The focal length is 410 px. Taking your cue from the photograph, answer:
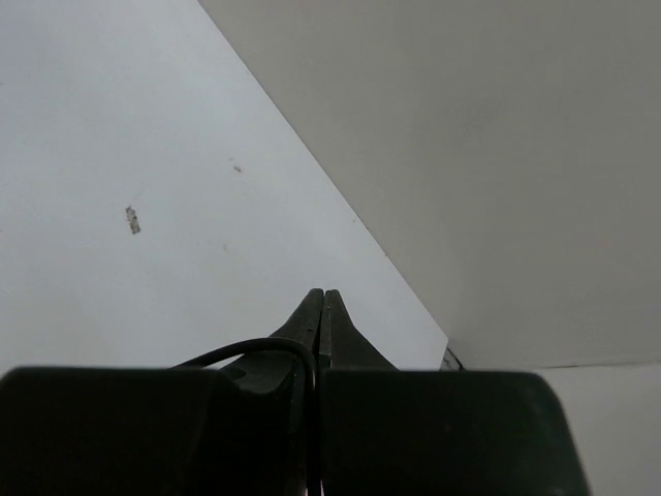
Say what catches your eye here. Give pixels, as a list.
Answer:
- cable (249, 350)

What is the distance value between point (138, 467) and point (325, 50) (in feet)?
1.947

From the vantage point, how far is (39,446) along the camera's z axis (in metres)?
0.030

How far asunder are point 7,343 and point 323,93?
0.475 metres

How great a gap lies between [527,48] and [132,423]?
1.722ft

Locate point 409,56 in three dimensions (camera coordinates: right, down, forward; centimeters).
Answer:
(8.8, -23.7, 50.7)

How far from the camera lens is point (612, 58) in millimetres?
417

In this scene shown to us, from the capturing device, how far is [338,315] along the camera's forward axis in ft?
0.373

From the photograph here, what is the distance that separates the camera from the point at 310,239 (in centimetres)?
62.7

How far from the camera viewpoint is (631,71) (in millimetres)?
418

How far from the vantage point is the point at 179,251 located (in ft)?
1.561

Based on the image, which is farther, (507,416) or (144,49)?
(144,49)

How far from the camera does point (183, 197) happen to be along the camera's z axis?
1.632 ft

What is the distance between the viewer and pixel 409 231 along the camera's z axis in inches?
27.17

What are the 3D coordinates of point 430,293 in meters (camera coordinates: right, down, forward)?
(0.170, 0.092, 0.763)

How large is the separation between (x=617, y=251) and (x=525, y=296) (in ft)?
0.517

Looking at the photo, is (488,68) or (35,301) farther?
(488,68)

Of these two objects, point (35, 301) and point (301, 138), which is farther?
point (301, 138)
